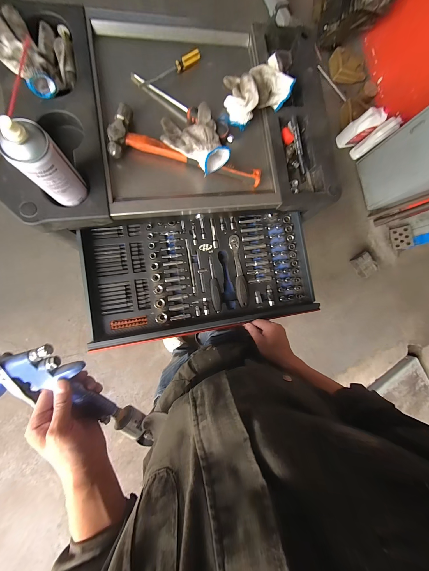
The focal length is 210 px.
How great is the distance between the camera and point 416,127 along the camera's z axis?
1.264 meters

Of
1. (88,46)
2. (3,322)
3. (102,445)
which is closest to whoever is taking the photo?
(102,445)

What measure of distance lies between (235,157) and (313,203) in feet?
0.744

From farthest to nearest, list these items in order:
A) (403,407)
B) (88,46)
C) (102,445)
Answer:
(403,407), (88,46), (102,445)

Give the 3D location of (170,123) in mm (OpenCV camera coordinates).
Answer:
(-95, -354, 447)

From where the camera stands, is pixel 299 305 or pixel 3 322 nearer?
pixel 299 305

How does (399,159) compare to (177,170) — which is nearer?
(177,170)

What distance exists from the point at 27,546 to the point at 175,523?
1.941 metres

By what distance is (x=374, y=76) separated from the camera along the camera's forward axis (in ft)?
5.342

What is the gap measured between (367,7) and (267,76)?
1.746 m

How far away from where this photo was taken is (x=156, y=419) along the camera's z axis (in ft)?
1.082

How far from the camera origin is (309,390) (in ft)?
1.211

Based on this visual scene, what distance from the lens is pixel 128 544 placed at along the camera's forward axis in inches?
7.26

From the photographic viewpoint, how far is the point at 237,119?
46.4cm

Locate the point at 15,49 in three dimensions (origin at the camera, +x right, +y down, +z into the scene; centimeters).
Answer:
(-38.1, -45.2, 39.4)

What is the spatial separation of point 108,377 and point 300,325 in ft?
4.438

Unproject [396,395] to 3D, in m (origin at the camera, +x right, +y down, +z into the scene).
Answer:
(1.421, 0.855, 1.601)

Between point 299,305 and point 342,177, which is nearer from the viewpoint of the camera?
point 299,305

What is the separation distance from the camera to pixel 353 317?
1.586 meters

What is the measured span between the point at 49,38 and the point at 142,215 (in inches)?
15.25

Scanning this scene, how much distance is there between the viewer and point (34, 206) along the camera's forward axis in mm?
391

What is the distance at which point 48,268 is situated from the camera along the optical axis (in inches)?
51.40

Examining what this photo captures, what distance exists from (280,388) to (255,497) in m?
0.186
